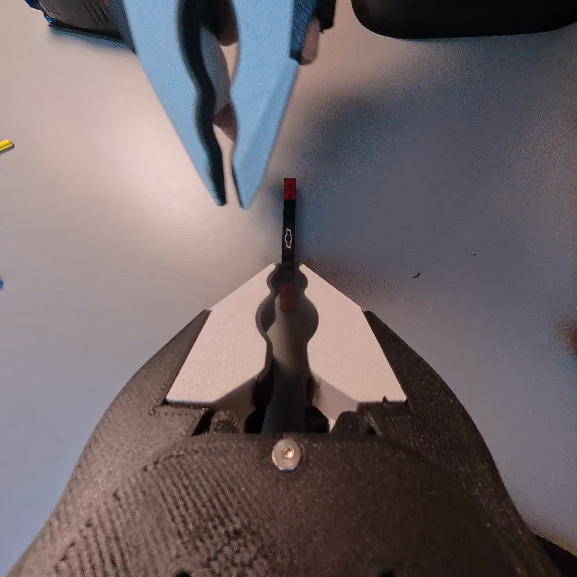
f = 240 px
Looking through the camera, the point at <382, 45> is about 19.8 centimetres away.
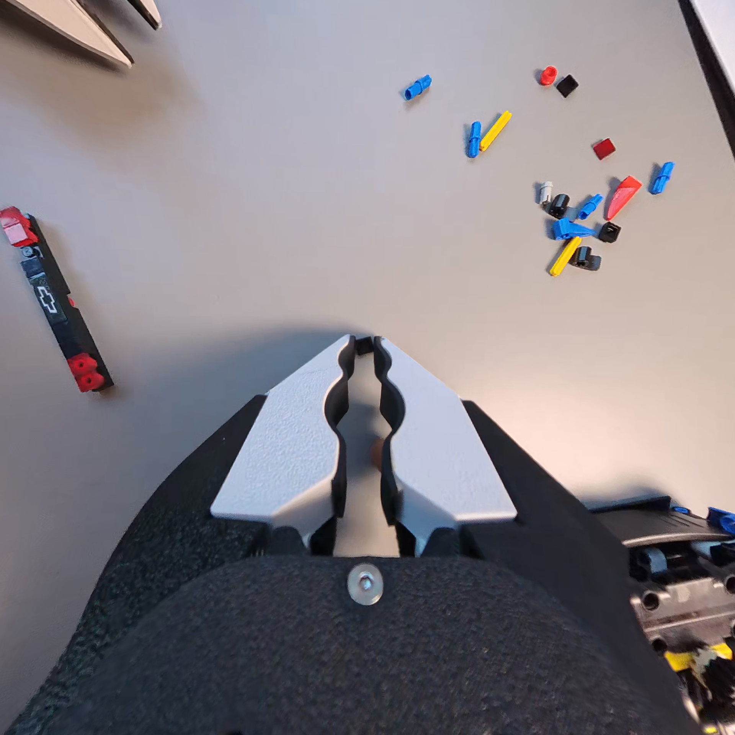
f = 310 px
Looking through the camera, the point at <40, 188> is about 14.8 centimetres away.
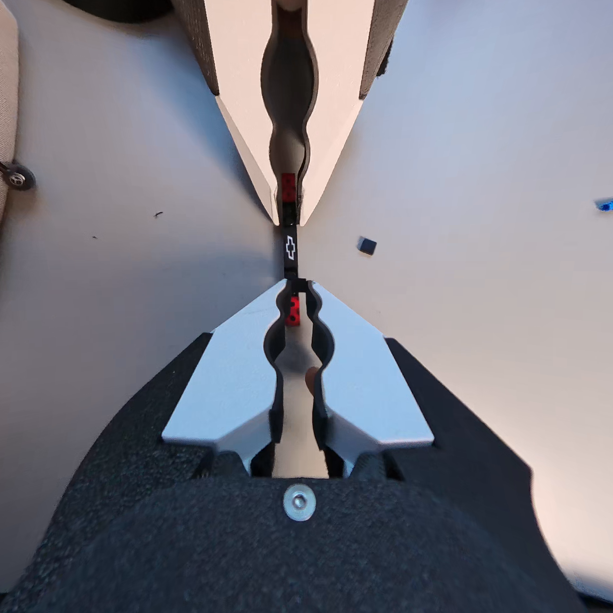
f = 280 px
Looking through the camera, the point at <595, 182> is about 18.4 centimetres away.
